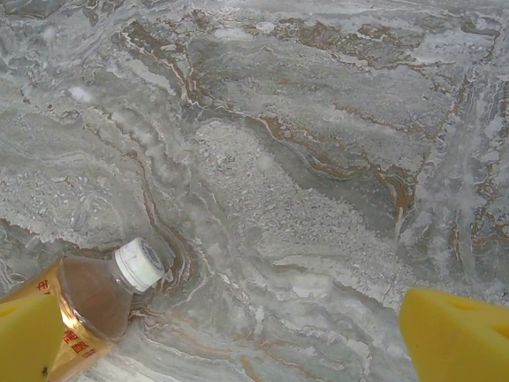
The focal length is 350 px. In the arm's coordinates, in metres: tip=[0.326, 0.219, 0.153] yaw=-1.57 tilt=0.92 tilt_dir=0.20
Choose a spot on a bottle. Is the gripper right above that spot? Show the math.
Bottle: at (94, 290)
Spot straight below the gripper: (288, 328)
Error right in the picture: about -0.104 m
Error up in the picture: about 0.021 m
Picture right, in the arm's axes = (cos(yaw), sin(yaw)) = (cos(-1.57), sin(-1.57)) = (0.001, -1.000)
Picture up, in the arm's axes = (-sin(yaw), cos(yaw)) = (1.000, 0.001)
Move = error right * picture right + error up * picture up = -0.104 * (0.001, -1.000) + 0.021 * (1.000, 0.001) = (0.021, 0.104) m
Target = tip + move = (0.326, 0.219) + (0.021, 0.104) = (0.347, 0.323) m
Distance to move = sqrt(0.021^2 + 0.104^2) = 0.106 m
Lined up (within 0.02 m)? 0.106 >= 0.02, so no
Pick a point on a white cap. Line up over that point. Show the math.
White cap: at (139, 262)
Spot straight below the gripper: (288, 328)
Error right in the picture: about -0.079 m
Error up in the picture: about 0.037 m
Picture right, in the arm's axes = (cos(yaw), sin(yaw)) = (cos(-1.57), sin(-1.57)) = (0.001, -1.000)
Picture up, in the arm's axes = (-sin(yaw), cos(yaw)) = (1.000, 0.001)
Move = error right * picture right + error up * picture up = -0.079 * (0.001, -1.000) + 0.037 * (1.000, 0.001) = (0.037, 0.079) m
Target = tip + move = (0.326, 0.219) + (0.037, 0.079) = (0.363, 0.298) m
Distance to move = sqrt(0.037^2 + 0.079^2) = 0.087 m
Lined up to begin with (within 0.02 m)? 0.087 >= 0.02, so no
